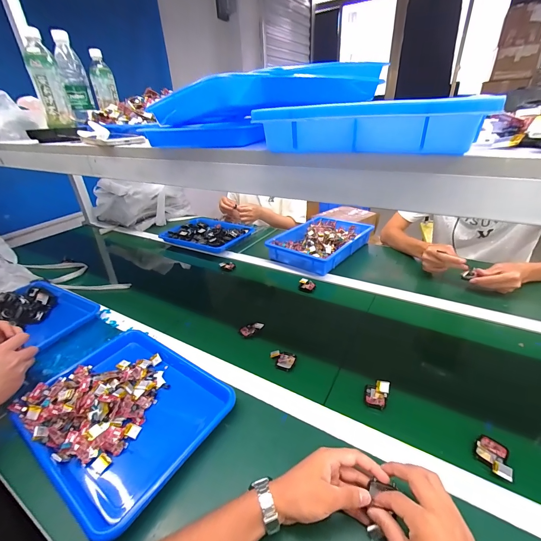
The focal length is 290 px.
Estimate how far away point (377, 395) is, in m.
0.506
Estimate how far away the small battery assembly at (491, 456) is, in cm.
42.1
